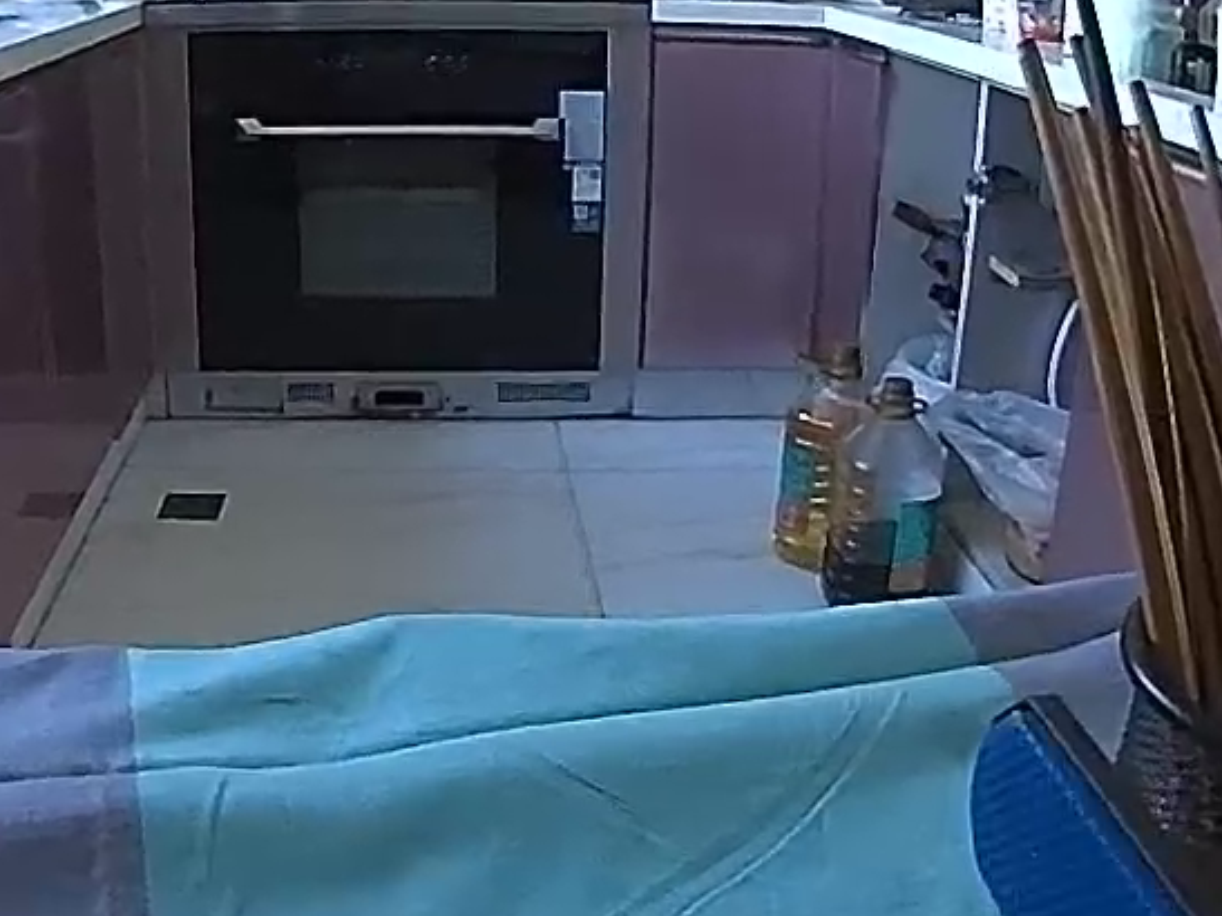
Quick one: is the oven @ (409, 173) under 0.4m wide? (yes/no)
no
